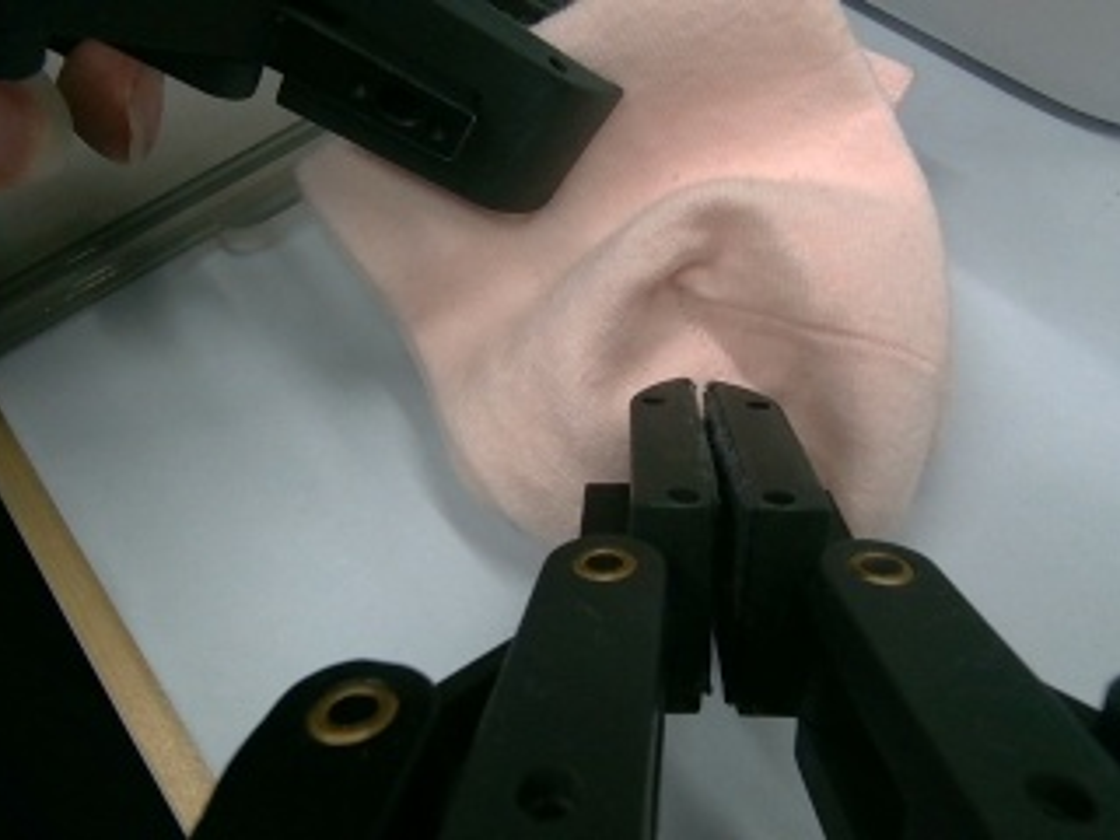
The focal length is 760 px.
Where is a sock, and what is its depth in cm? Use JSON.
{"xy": [771, 225], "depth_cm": 9.2}
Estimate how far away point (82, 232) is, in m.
0.161
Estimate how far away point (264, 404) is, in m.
0.138
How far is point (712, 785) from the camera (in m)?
0.098
